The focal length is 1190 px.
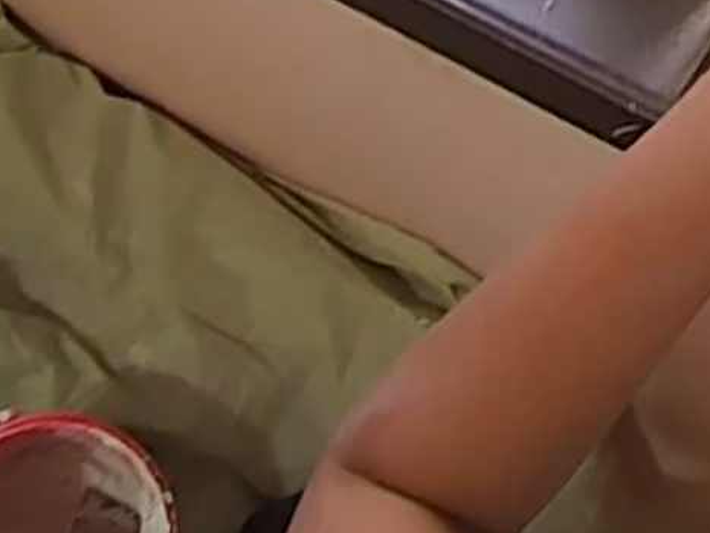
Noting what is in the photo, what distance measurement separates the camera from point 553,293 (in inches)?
13.64

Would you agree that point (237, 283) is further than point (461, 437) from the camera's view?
Yes

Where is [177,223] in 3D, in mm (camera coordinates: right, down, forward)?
(-144, -35, 965)

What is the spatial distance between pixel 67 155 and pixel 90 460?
0.26 m

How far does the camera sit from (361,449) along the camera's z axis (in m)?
0.40

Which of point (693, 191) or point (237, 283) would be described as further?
point (237, 283)

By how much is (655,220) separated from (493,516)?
0.13 m

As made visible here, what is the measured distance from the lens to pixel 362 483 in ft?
1.29

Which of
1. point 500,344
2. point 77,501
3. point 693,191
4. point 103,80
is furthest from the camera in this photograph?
point 103,80

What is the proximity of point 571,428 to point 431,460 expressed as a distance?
0.151ft

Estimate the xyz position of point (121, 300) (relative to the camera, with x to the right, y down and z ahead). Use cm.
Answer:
(-19.2, 2.8, 97.6)

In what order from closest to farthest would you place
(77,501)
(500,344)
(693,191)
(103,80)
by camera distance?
1. (693,191)
2. (500,344)
3. (77,501)
4. (103,80)

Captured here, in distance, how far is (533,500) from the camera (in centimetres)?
39.5

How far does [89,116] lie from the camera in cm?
100.0

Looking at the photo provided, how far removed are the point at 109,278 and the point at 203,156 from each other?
12.9 centimetres

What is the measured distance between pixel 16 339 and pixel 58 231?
99mm

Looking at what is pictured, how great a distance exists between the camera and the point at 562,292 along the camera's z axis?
0.34 m

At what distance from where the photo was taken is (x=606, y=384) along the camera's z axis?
35.6 cm

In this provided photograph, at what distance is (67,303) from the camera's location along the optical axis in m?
0.99

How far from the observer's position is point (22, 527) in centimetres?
91.6

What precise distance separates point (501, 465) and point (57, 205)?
68.9 cm

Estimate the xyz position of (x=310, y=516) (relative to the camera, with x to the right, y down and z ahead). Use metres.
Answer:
(-0.015, 0.083, 0.393)

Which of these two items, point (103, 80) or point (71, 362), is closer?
point (71, 362)
